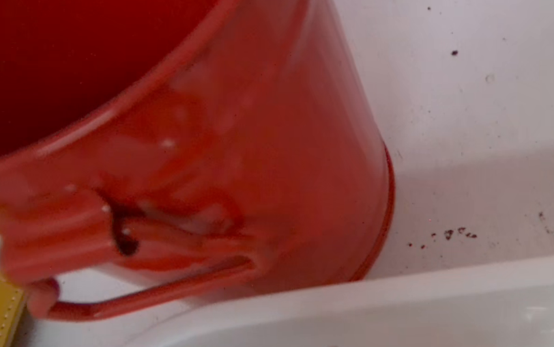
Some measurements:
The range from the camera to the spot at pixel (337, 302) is 9.8 centimetres.
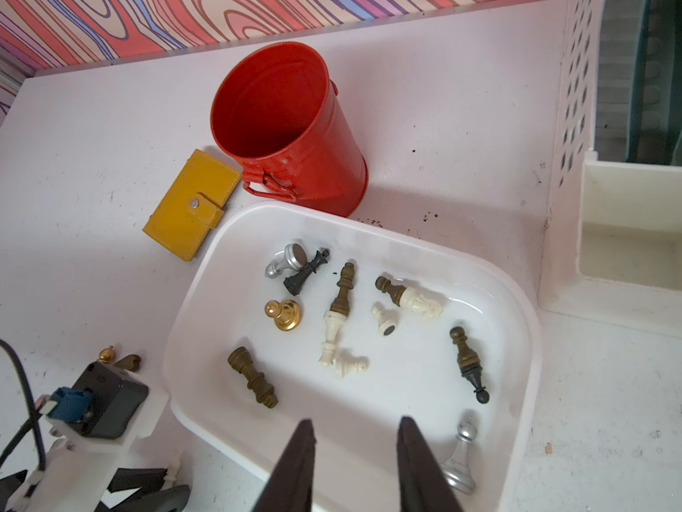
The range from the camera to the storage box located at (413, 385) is 26.1 centimetres.
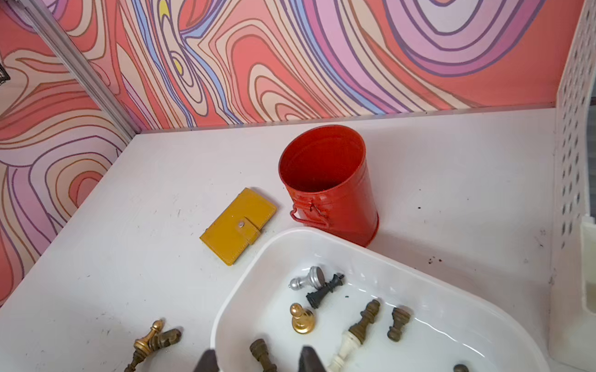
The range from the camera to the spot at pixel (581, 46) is 35.4 centimetres.
